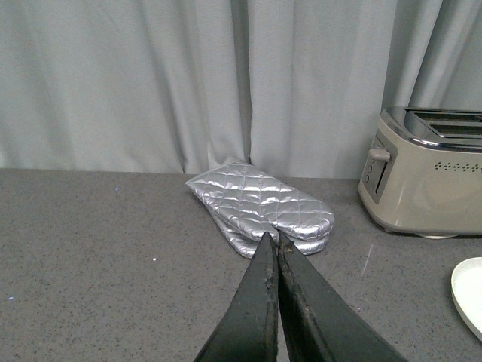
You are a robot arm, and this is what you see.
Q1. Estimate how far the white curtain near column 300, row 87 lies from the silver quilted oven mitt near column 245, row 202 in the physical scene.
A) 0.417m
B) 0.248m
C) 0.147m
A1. B

